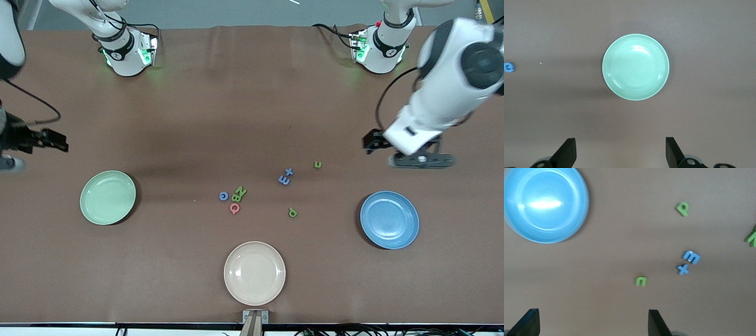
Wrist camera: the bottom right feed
* **required lateral move for the blue plate at (543, 198):** left
* **the blue plate at (543, 198) ahead of fingertips along the gripper's axis:** 29 cm
